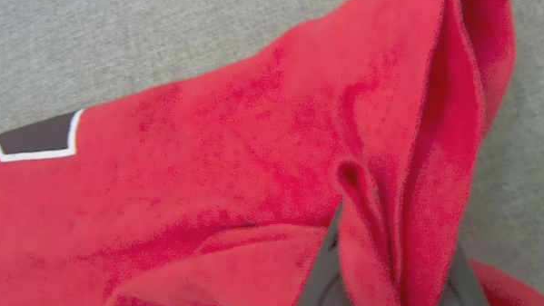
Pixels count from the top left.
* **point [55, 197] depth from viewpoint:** 0.17 meters
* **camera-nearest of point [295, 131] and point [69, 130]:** point [295, 131]
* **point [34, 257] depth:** 0.17 meters
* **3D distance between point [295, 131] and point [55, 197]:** 0.09 meters
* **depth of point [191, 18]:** 0.17 meters
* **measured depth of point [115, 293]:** 0.15 meters
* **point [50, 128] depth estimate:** 0.18 meters
